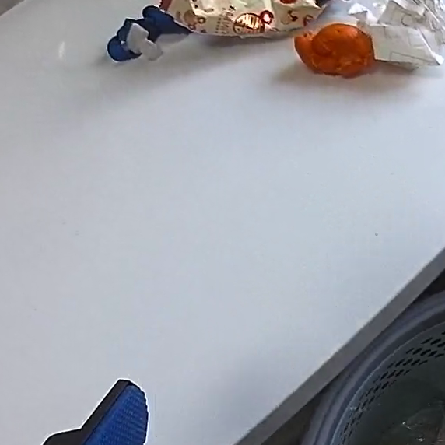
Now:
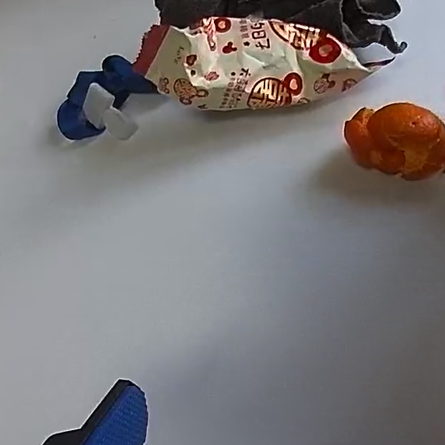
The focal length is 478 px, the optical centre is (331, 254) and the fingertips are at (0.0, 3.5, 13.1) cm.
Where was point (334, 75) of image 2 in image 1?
[295, 11]
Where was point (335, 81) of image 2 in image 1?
[297, 16]
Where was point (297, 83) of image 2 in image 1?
[269, 17]
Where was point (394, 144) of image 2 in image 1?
[327, 49]
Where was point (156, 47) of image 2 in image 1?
out of view
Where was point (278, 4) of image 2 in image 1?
out of view
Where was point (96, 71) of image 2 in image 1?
[138, 18]
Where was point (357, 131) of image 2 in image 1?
[303, 42]
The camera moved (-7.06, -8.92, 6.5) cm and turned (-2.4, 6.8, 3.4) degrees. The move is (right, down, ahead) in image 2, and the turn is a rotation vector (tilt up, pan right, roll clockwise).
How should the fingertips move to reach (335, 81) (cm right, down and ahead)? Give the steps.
In image 1: (297, 16)
Lens distortion: too large to triangulate
Estimated depth ≈ 22.3 cm
Right of the camera ≈ 0.2 cm
Down from the camera ≈ -8.5 cm
Offset = (right, down, depth) - fingertips = (0.2, -8.5, 22.3) - (0.0, 3.5, 13.1) = (0.2, -12.0, 9.2) cm
Would the fingertips close on that exact spot? no
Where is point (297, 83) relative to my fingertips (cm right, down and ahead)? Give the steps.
In image 1: (269, 17)
Lens distortion: too large to triangulate
Estimated depth ≈ 21.8 cm
Right of the camera ≈ -1.6 cm
Down from the camera ≈ -8.2 cm
Offset = (right, down, depth) - fingertips = (-1.6, -8.2, 21.8) - (0.0, 3.5, 13.1) = (-1.6, -11.7, 8.7) cm
Would the fingertips close on that exact spot? no
